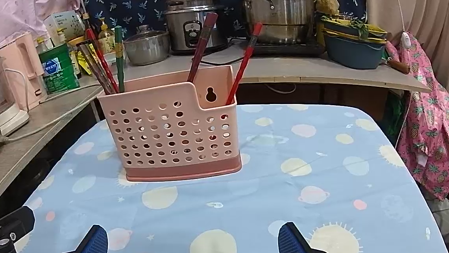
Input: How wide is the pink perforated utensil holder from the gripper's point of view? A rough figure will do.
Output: About 0.18 metres.
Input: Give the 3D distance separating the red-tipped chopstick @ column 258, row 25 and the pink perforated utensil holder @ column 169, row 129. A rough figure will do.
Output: That's roughly 0.19 metres.
